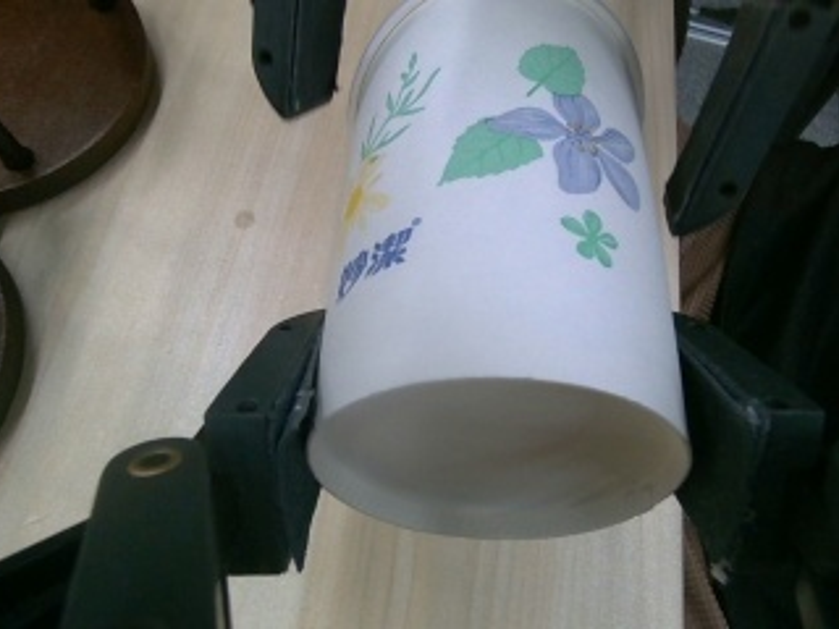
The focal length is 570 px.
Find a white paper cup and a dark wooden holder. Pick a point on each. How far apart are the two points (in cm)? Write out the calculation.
White paper cup: at (499, 431), depth ≈ 6.6 cm
Dark wooden holder: at (48, 56), depth ≈ 17.8 cm
Difference in the image plane ≈ 16.1 cm
Depth difference = 17.8 − 6.6 = 11.2 cm
Total distance = √(difference in the image plane² + depth difference²) = √(16.1² + 11.2²) = 19.6 cm
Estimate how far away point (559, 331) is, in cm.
6.1
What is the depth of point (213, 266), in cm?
17.5
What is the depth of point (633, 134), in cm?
8.3
